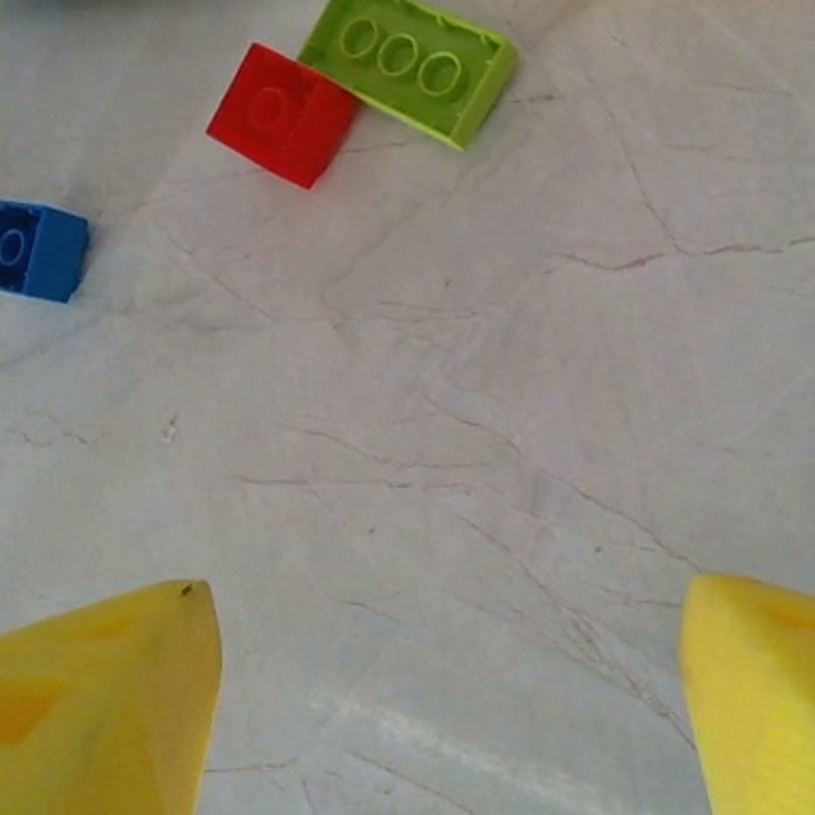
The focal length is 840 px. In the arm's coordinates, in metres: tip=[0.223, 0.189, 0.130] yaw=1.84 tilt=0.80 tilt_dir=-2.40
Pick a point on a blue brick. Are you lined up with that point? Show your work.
Blue brick: pixel (28, 251)
Where the gripper would land if lowered straight down: (663, 557)
Error right in the image ≈ -0.204 m
Error up in the image ≈ 0.100 m
Image right, in the arm's axes = (cos(yaw), sin(yaw)) = (cos(1.84), sin(1.84)) = (-0.266, 0.964)
Image up, in the arm's axes = (-sin(yaw), cos(yaw)) = (-0.964, -0.266)
Move = error right × image right + error up × image up = -0.204 × (-0.266, 0.964) + 0.100 × (-0.964, -0.266) = (-0.042, -0.223) m
Goal = tip + move = (0.223, 0.189) + (-0.042, -0.223) = (0.181, -0.034) m
Length of the move = √((-0.042)² + (-0.223)²) = 0.227 m
Lined up (within 0.02 m)? 0.227 ≥ 0.02, so no
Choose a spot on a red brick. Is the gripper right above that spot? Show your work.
Red brick: pixel (283, 114)
Where the gripper would land if lowered straight down: (663, 557)
Error right in the image ≈ -0.095 m
Error up in the image ≈ 0.124 m
Image right, in the arm's axes = (cos(yaw), sin(yaw)) = (cos(1.84), sin(1.84)) = (-0.266, 0.964)
Image up, in the arm's axes = (-sin(yaw), cos(yaw)) = (-0.964, -0.266)
Move = error right × image right + error up × image up = -0.095 × (-0.266, 0.964) + 0.124 × (-0.964, -0.266) = (-0.094, -0.125) m
Goal = tip + move = (0.223, 0.189) + (-0.094, -0.125) = (0.129, 0.064) m
Length of the move = √((-0.094)² + (-0.125)²) = 0.156 m
Lined up (within 0.02 m)? 0.156 ≥ 0.02, so no
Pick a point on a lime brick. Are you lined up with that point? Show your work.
Lime brick: pixel (405, 58)
Where the gripper would land if lowered straight down: (663, 557)
Error right in the image ≈ -0.061 m
Error up in the image ≈ 0.139 m
Image right, in the arm's axes = (cos(yaw), sin(yaw)) = (cos(1.84), sin(1.84)) = (-0.266, 0.964)
Image up, in the arm's axes = (-sin(yaw), cos(yaw)) = (-0.964, -0.266)
Move = error right × image right + error up × image up = -0.061 × (-0.266, 0.964) + 0.139 × (-0.964, -0.266) = (-0.118, -0.096) m
Goal = tip + move = (0.223, 0.189) + (-0.118, -0.096) = (0.105, 0.093) m
Length of the move = √((-0.118)² + (-0.096)²) = 0.152 m
Lined up (within 0.02 m)? 0.152 ≥ 0.02, so no
